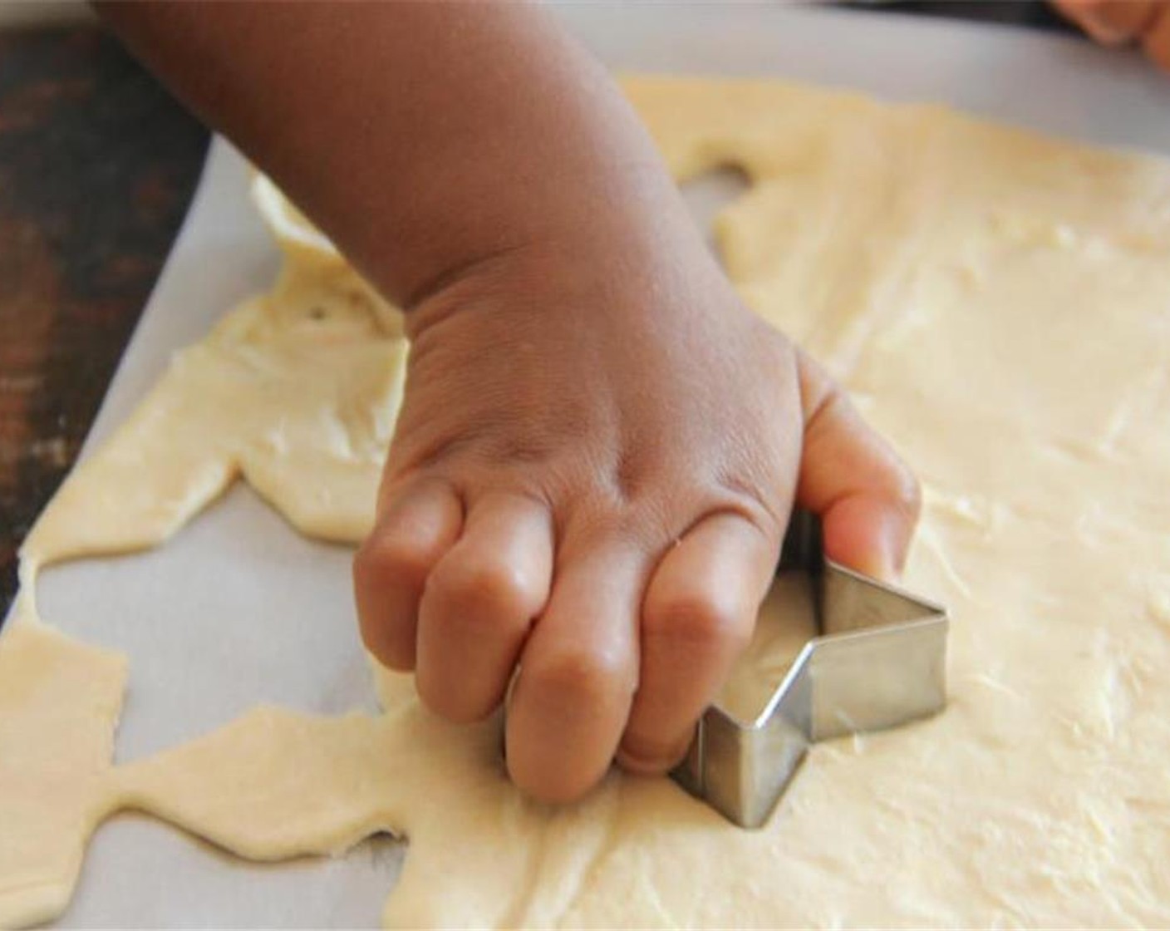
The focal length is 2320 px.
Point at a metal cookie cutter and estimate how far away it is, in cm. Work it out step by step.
Position in the image: (822, 682)
Edge pixels: (709, 804), (903, 593)
Size in the image = sqrt((903 - 709)**2 + (804 - 593)**2) = 287 px
Real size ~ 4.6 cm
Distance = focal length * real size / size in the image = 2320 * 4.6 / 287 = 37.2 cm
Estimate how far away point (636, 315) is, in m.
0.394
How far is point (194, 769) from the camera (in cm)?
38.0
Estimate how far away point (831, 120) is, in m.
0.526
